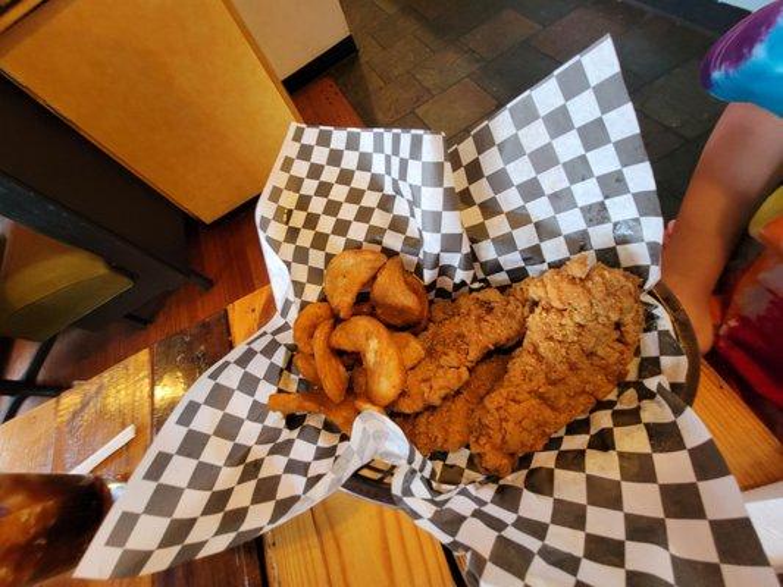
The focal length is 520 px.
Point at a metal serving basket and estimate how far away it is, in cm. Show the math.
Location: (683, 329)
Opposite edges: (351, 493), (695, 335)
Span in pixels = √((695 - 351)² + (493 - 335)²) = 379 px
Actual span ≈ 20.3 cm
Depth = focal length · actual span / span in pixels = 520 · 20.3 / 379 = 27.9 cm
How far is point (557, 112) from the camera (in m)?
0.296
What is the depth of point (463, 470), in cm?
29.6
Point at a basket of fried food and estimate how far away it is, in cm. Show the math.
Location: (466, 352)
Opposite edges: (293, 358), (633, 349)
Span in pixels = √((633 - 293)² + (358 - 349)²) = 340 px
Actual span ≈ 20.7 cm
Depth = focal length · actual span / span in pixels = 520 · 20.7 / 340 = 31.7 cm
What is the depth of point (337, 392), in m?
0.318
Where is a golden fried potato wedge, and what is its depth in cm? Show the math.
Location: (373, 357)
Opposite edges: (350, 319), (395, 398)
Span in pixels = √((395 - 350)² + (398 - 319)²) = 91 px
Actual span ≈ 5.6 cm
Depth = focal length · actual span / span in pixels = 520 · 5.6 / 91 = 32.0 cm
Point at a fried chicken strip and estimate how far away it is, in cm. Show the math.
Location: (558, 358)
Opposite edges: (485, 470), (620, 270)
Span in pixels = √((620 - 485)² + (470 - 270)²) = 241 px
Actual span ≈ 13.4 cm
Depth = focal length · actual span / span in pixels = 520 · 13.4 / 241 = 28.9 cm
